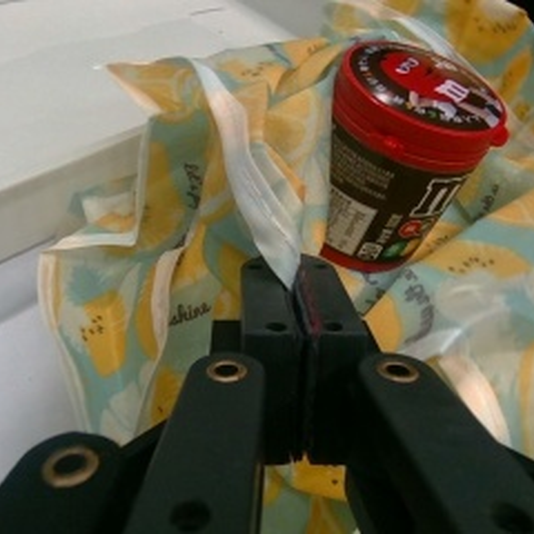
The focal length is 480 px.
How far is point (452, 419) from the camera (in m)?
0.063
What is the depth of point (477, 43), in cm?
24.4
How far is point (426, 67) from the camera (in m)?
0.182
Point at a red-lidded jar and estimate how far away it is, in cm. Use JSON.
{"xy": [417, 112], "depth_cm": 16.3}
